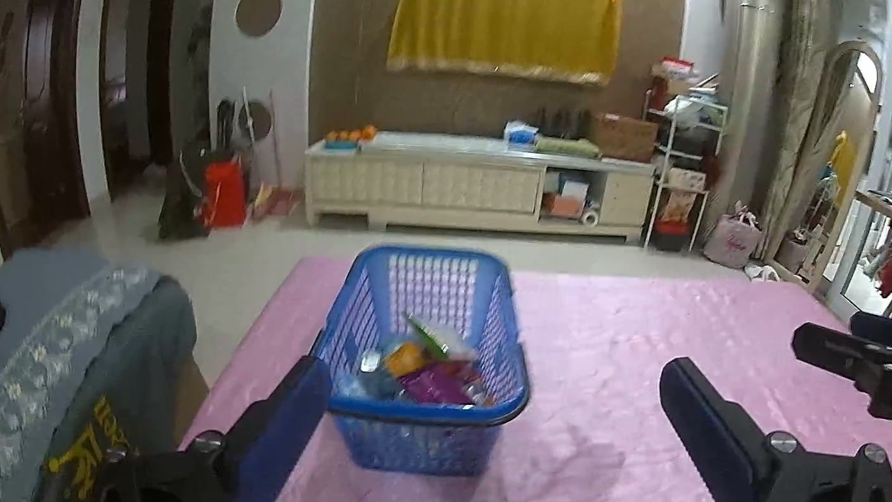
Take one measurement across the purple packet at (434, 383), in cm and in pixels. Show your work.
Actual size ≈ 6.1 cm
Endpoints: (398, 382), (461, 385)
Apparent size = √((461 − 398)² + (385 − 382)²) = 63 px
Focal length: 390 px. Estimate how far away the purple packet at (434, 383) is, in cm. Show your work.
Distance = focal length × actual size ÷ apparent size = 390 × 6.1 ÷ 63 = 37.8 cm
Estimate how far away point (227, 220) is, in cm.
160.0
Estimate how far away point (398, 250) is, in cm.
46.4
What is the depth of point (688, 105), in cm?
161.1
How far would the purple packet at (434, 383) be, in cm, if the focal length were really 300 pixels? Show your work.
Distance = focal length × actual size ÷ apparent size = 300 × 6.1 ÷ 63 = 29.0 cm
